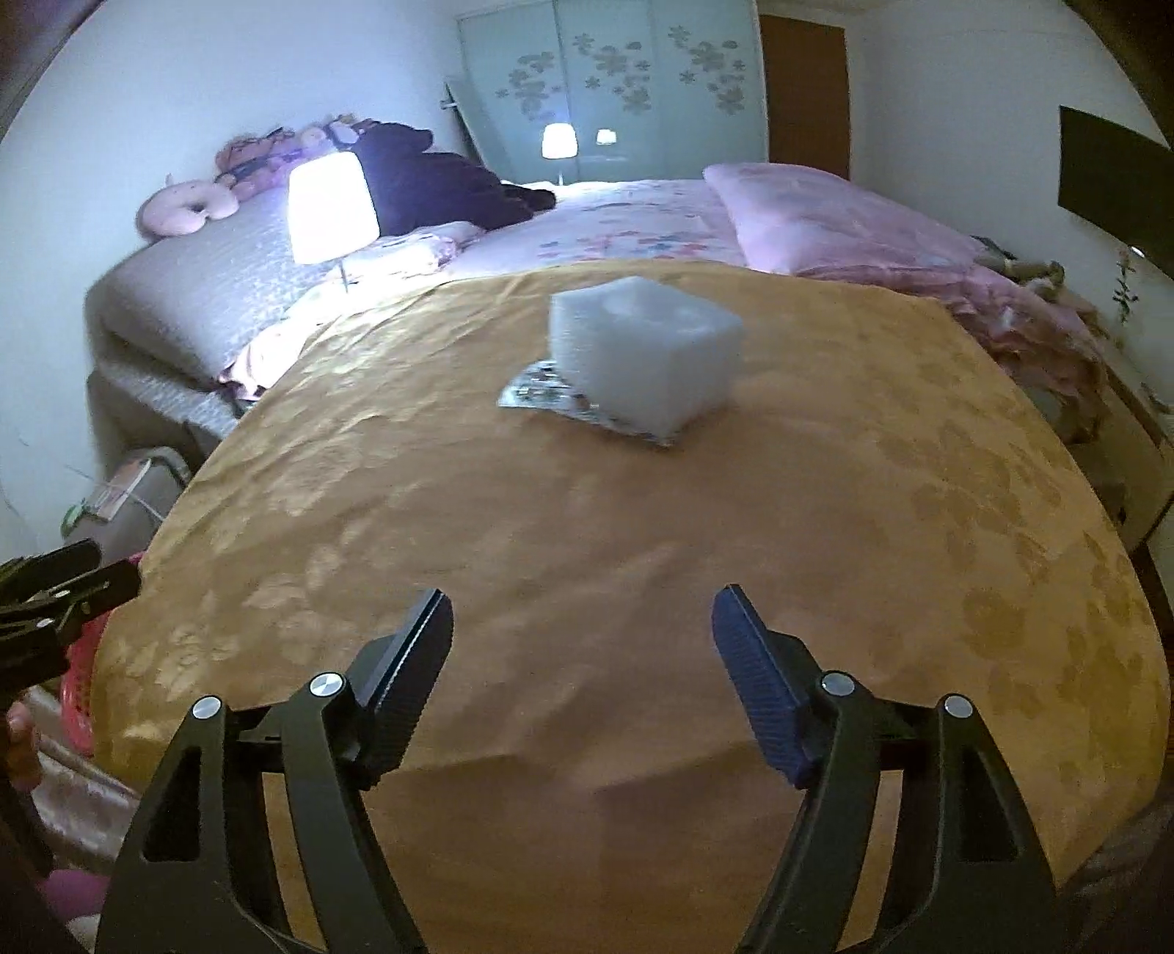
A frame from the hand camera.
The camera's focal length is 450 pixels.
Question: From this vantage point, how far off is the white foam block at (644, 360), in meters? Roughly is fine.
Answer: 0.18 m

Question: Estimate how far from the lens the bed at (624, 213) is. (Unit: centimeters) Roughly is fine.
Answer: 121 cm

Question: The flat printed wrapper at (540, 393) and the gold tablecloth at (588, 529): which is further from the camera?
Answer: the flat printed wrapper

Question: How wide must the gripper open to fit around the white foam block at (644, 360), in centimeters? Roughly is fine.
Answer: 9 cm

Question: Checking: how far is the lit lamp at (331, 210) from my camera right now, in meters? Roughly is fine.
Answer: 0.58 m

